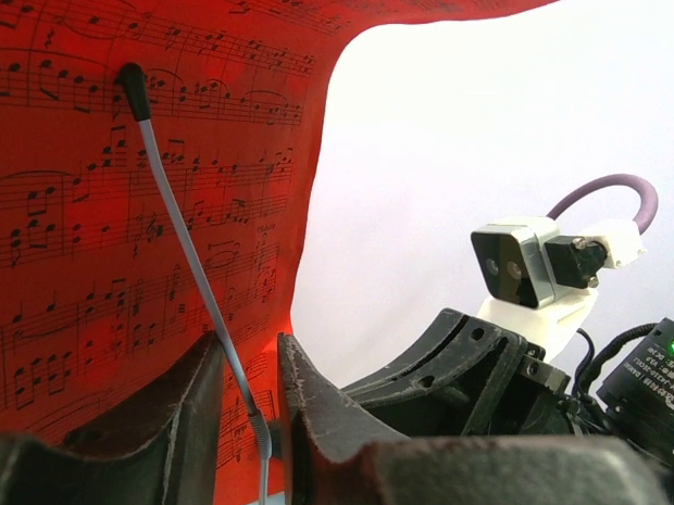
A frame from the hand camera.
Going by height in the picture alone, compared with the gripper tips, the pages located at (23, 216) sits higher.
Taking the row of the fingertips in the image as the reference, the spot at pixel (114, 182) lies above it.
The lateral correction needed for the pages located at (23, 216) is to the left.
